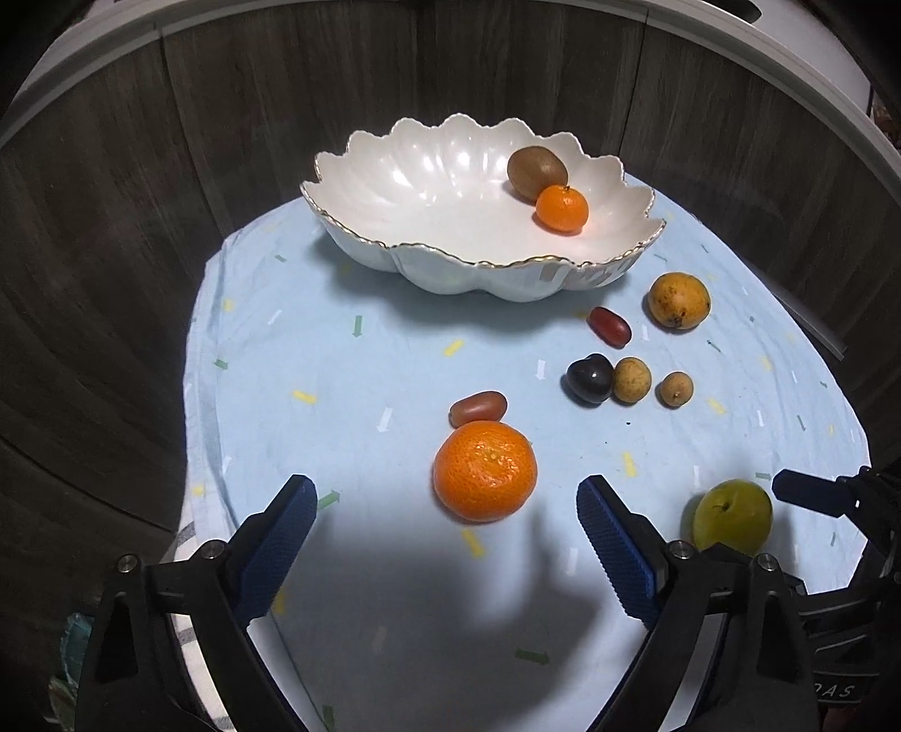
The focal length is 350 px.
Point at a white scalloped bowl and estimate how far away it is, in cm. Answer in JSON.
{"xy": [427, 186], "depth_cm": 31.1}
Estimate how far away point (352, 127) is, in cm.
42.8
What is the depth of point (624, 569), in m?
0.071
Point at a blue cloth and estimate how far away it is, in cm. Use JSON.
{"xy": [360, 383], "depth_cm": 19.2}
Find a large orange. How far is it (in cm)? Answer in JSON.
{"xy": [484, 472], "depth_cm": 13.4}
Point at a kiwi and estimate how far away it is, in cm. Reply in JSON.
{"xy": [537, 171], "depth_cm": 27.0}
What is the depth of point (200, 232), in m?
0.316
